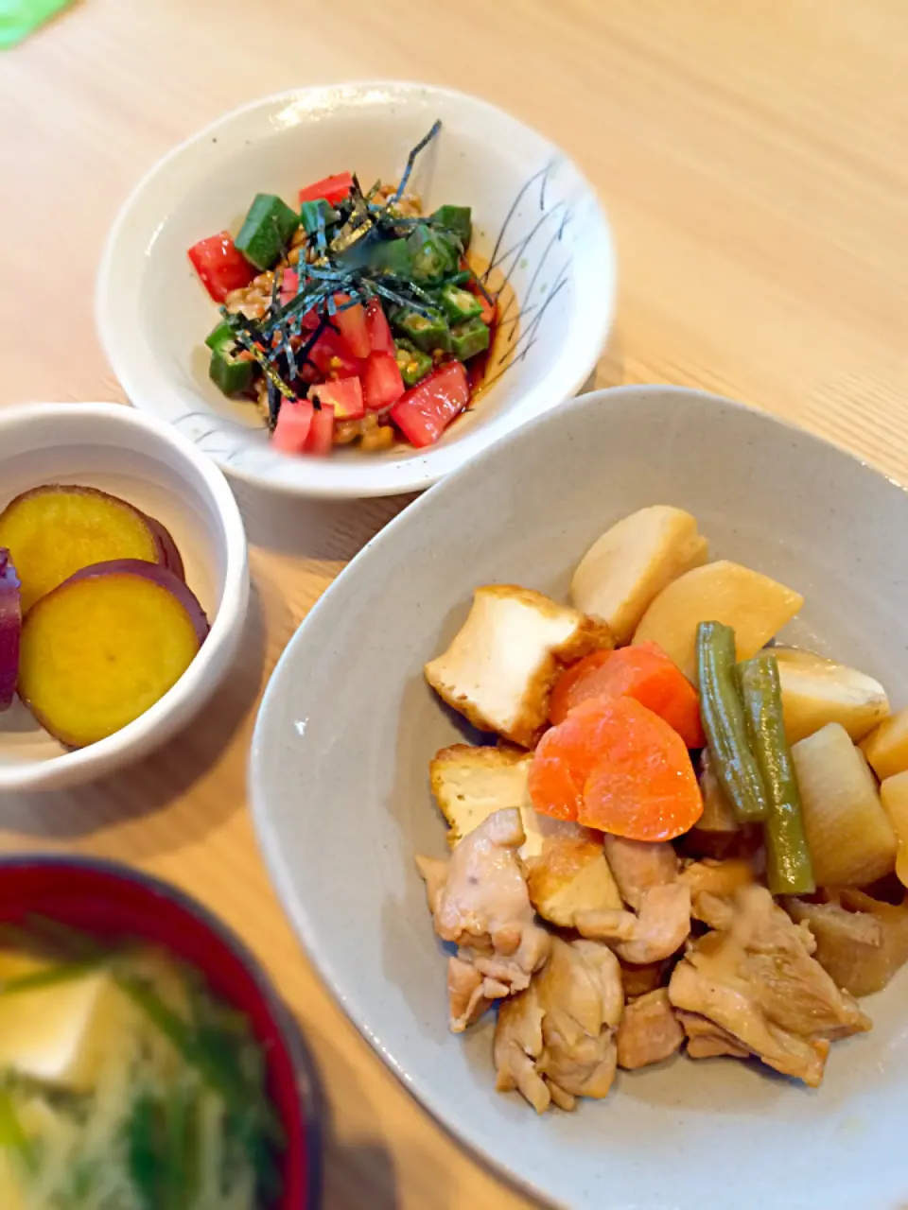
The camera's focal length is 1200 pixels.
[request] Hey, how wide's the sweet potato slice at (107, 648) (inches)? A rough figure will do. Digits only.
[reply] 2
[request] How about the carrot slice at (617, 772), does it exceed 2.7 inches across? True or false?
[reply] false
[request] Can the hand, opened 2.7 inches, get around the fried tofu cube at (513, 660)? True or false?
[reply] true
